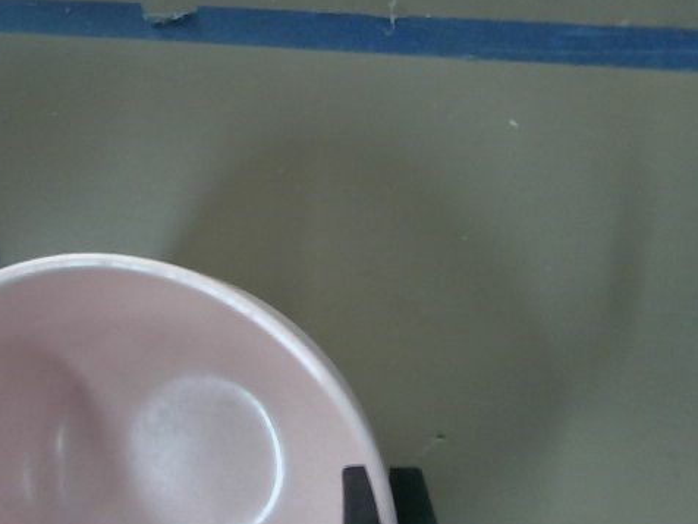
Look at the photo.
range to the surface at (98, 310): 166 mm
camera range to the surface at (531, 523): 190 mm
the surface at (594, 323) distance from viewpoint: 179 mm
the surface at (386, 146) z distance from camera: 182 mm
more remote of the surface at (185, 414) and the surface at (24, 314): the surface at (185, 414)
